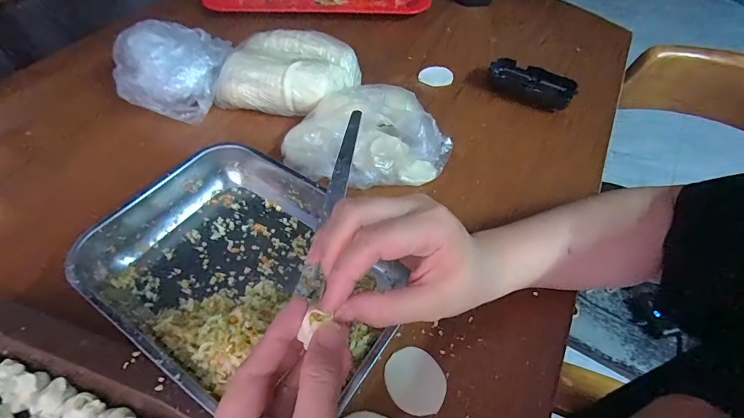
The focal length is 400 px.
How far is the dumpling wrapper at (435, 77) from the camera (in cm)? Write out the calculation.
Edge pixels: (417, 76), (454, 76)
True span ≈ 5.1 cm
Span in pixels = 454 - 417 = 37 px
Distance = focal length × true span / span in pixels = 400 × 5.1 / 37 = 55.1 cm
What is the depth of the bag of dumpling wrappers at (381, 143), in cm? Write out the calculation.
Edge pixels: (280, 150), (452, 140)
True span ≈ 18.6 cm
Span in pixels = √((452 - 280)² + (150 - 140)²) = 172 px
Distance = focal length × true span / span in pixels = 400 × 18.6 / 172 = 43.3 cm
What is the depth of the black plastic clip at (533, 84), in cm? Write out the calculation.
Edge pixels: (488, 70), (572, 98)
True span ≈ 11.8 cm
Span in pixels = √((572 - 488)² + (98 - 70)²) = 89 px
Distance = focal length × true span / span in pixels = 400 × 11.8 / 89 = 53.0 cm
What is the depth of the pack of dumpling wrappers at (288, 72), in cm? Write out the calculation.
Edge pixels: (218, 77), (362, 76)
True span ≈ 17.9 cm
Span in pixels = √((362 - 218)² + (77 - 76)²) = 144 px
Distance = focal length × true span / span in pixels = 400 × 17.9 / 144 = 49.7 cm
